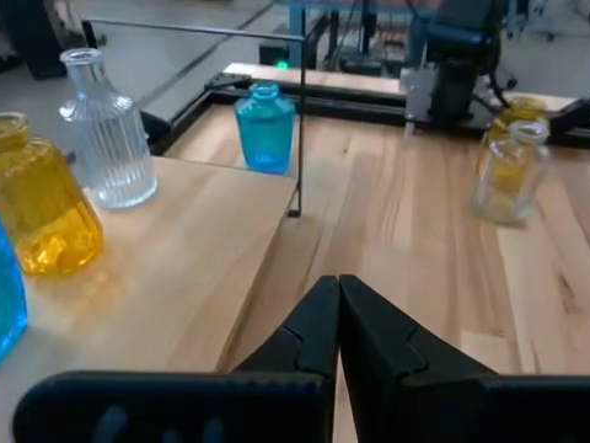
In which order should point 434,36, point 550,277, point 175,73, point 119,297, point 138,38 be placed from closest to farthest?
point 119,297, point 550,277, point 434,36, point 175,73, point 138,38

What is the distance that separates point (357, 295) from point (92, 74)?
1.013 feet

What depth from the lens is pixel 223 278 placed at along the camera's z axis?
30.1 centimetres

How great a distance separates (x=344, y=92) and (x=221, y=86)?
0.20 m

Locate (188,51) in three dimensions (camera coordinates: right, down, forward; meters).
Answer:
(-0.902, -1.446, 3.406)

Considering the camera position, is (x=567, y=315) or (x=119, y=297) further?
(x=567, y=315)

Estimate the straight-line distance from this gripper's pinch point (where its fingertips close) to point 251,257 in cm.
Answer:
21.5

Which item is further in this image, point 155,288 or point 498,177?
point 498,177

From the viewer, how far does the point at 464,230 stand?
0.41 m

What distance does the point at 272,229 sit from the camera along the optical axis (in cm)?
34.4

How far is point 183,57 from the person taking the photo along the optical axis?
328.0 centimetres

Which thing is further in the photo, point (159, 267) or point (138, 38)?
point (138, 38)

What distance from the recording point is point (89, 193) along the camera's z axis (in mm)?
370

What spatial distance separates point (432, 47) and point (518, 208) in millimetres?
250

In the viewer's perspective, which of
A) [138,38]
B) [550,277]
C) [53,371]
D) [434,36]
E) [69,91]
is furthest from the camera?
[138,38]

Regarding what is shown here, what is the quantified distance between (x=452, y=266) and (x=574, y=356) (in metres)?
0.12

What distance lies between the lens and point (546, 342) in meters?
0.30

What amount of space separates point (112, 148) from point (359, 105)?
15.03 inches

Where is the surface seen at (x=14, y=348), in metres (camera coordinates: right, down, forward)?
(-0.178, 0.081, 0.253)

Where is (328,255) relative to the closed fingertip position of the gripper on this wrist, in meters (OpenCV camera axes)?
(0.020, 0.012, 0.272)

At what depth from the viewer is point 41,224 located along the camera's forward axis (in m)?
0.28

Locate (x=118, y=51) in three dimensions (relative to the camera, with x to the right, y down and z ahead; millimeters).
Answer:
(-1495, -1443, 3404)

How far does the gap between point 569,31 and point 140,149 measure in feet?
15.06

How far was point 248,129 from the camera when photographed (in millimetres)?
458

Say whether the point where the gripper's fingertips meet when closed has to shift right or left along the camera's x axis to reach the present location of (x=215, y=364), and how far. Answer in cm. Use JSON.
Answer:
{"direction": "left", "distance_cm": 6.2}

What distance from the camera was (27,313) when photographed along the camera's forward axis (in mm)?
257

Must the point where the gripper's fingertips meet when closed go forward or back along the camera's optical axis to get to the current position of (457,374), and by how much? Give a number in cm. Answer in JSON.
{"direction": "back", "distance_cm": 5.3}
